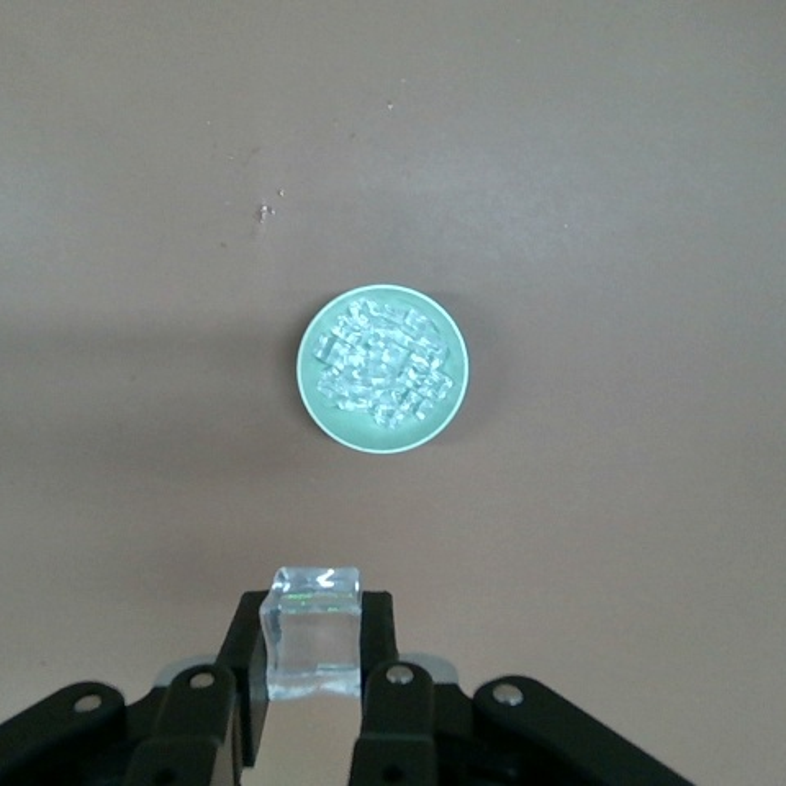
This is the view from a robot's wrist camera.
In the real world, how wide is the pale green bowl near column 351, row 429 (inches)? 5.3in
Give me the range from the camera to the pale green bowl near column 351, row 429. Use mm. 523mm
